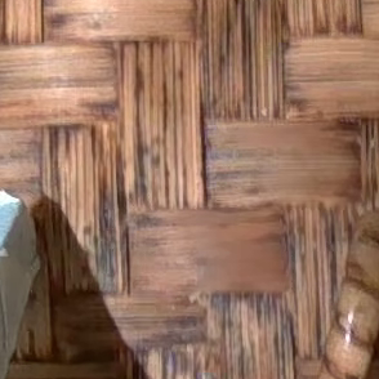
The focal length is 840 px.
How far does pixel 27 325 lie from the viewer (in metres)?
0.131

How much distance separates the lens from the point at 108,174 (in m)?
0.132

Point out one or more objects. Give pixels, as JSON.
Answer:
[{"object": "lid", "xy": [280, 52]}]

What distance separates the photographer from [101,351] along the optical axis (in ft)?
0.436

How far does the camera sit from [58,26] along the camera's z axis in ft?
0.449

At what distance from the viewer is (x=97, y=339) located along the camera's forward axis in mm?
132

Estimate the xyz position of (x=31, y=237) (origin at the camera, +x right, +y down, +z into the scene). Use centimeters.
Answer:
(-2.3, 0.8, 12.9)

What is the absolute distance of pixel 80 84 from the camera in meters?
0.134

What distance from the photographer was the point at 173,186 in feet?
0.440

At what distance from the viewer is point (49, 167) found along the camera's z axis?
131 mm

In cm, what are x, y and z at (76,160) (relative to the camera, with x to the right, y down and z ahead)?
(-1.7, -0.4, 13.2)
